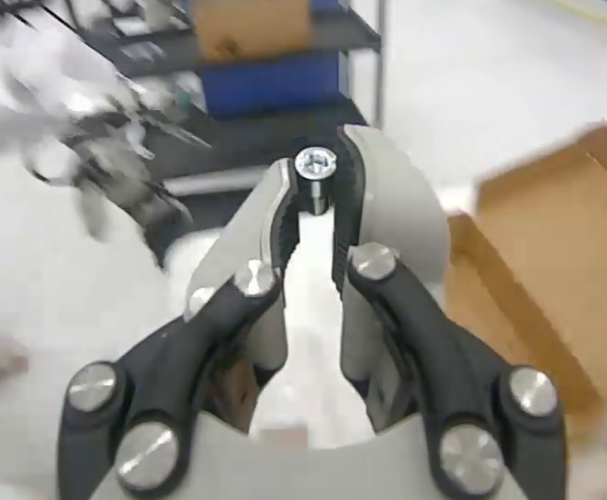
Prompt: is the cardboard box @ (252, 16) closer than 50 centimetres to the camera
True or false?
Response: False.

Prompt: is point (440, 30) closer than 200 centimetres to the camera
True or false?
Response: False.

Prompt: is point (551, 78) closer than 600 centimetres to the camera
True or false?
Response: True.

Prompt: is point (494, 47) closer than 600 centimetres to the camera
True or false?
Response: True.

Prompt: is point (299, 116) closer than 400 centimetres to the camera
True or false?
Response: True.

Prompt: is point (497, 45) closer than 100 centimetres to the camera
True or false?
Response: False.

